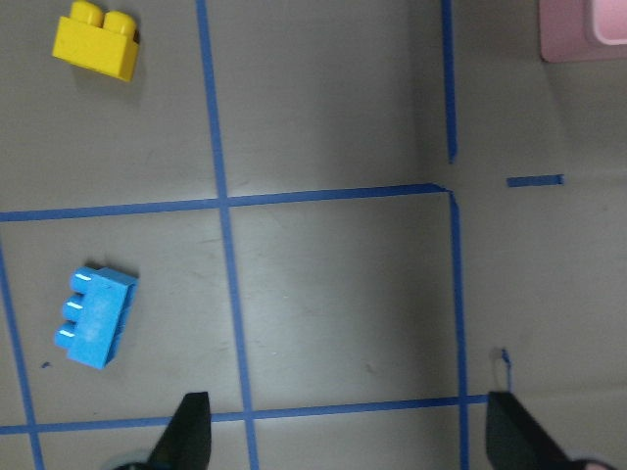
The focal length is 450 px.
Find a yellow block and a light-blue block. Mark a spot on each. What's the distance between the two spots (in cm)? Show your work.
Yellow block: at (99, 46), depth ≈ 41.8 cm
Light-blue block: at (96, 310), depth ≈ 45.2 cm
Gap in the image plane ≈ 25.1 cm
Depth gap = 45.2 - 41.8 = 3.4 cm
Distance = sqrt(gap in the image plane^2 + depth gap^2) = sqrt(25.1^2 + 3.4^2) = 25.3 cm
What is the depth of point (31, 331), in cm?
48.2
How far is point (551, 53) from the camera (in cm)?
44.5
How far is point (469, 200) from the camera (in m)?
0.472
